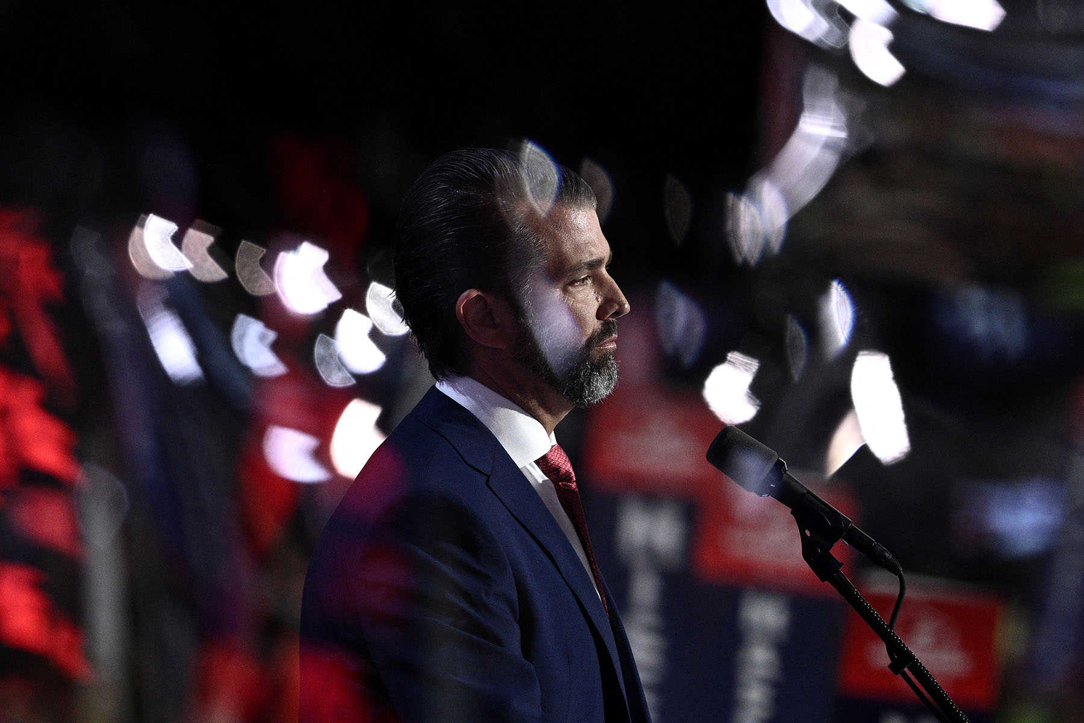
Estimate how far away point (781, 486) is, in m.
5.334
